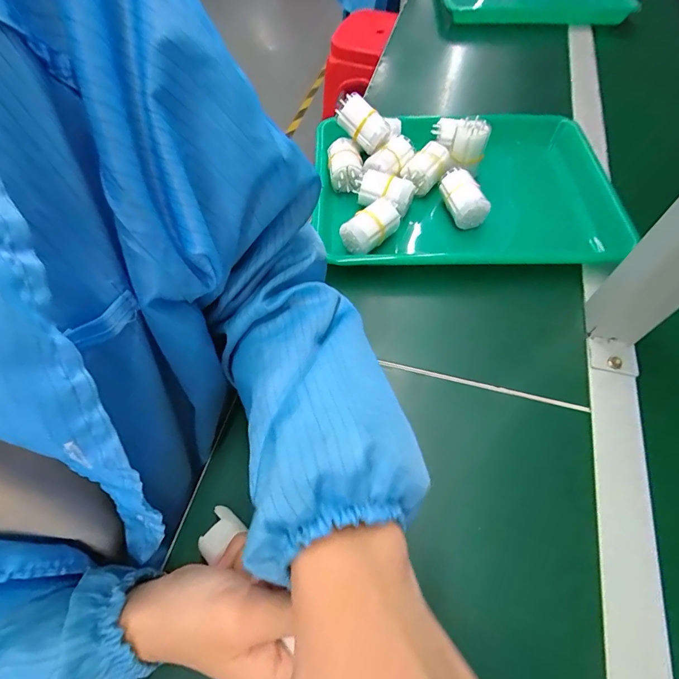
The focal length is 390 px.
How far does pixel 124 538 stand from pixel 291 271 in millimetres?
235

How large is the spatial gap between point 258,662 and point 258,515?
0.101 metres

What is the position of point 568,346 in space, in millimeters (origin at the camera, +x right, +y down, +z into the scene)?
(210, 6, 363)

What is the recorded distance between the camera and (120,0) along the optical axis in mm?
160

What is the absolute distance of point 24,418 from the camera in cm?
13.2

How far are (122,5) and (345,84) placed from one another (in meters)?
1.362

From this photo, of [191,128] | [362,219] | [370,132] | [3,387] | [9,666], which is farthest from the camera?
[370,132]

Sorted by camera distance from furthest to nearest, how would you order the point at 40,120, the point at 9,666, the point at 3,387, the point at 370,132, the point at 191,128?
the point at 370,132 > the point at 9,666 > the point at 191,128 > the point at 40,120 > the point at 3,387

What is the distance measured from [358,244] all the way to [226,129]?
0.753 ft

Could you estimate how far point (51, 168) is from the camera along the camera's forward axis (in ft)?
0.513

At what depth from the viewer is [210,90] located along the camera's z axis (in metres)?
0.170

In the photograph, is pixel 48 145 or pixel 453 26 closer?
pixel 48 145

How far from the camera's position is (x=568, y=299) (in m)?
0.384

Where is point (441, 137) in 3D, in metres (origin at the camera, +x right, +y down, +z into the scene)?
(0.126, -0.250, 0.488)

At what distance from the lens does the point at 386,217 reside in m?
0.413

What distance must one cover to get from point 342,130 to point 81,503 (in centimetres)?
45.4

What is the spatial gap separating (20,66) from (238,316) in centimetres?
14.7

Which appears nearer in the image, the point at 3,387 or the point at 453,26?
the point at 3,387

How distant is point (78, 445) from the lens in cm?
14.9

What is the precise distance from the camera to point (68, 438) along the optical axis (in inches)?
5.69

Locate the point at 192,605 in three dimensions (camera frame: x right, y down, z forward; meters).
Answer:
(-0.075, 0.137, 0.203)

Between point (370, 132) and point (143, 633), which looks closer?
point (143, 633)

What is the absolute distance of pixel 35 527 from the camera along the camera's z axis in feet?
0.732
